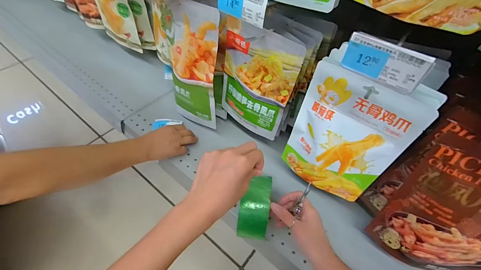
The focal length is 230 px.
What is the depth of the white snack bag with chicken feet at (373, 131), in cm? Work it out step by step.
Endpoints: (347, 42), (284, 160)
Actual span ~ 23.0 cm
Apparent span = sqrt((347 - 284)**2 + (160 - 42)**2) = 134 px
Distance = focal length * actual span / apparent span = 230 * 23.0 / 134 = 39.5 cm
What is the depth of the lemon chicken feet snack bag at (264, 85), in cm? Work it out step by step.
Endpoints: (273, 31), (242, 125)
Actual span ~ 21.2 cm
Apparent span = sqrt((273 - 242)**2 + (125 - 31)**2) = 99 px
Distance = focal length * actual span / apparent span = 230 * 21.2 / 99 = 49.3 cm
